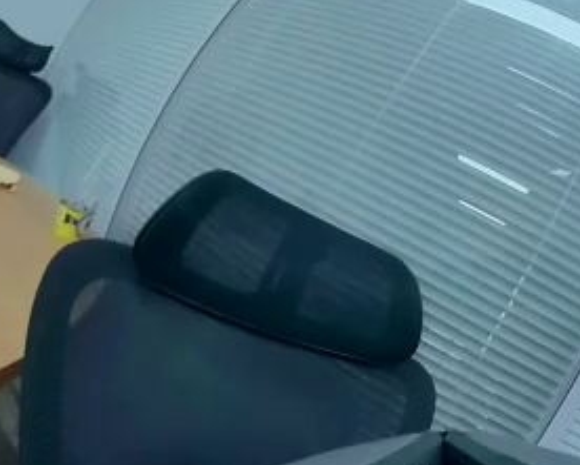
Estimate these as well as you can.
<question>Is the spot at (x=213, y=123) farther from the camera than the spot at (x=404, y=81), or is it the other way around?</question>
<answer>The spot at (x=213, y=123).</answer>
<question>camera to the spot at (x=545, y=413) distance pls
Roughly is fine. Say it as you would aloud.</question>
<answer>Three hundred fifty-one millimetres.</answer>
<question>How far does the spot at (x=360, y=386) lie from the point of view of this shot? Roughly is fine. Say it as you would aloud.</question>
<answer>Four hundred six millimetres.</answer>
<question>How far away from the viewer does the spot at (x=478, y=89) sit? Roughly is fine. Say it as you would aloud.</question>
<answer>Five hundred one millimetres.</answer>
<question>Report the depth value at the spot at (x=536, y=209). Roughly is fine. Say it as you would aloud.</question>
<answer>Four hundred seventeen millimetres.</answer>
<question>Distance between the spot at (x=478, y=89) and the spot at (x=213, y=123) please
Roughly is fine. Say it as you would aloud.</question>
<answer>Five hundred sixty-eight millimetres.</answer>
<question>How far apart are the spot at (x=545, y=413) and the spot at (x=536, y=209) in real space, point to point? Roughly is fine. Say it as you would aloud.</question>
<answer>Three hundred sixty-five millimetres.</answer>
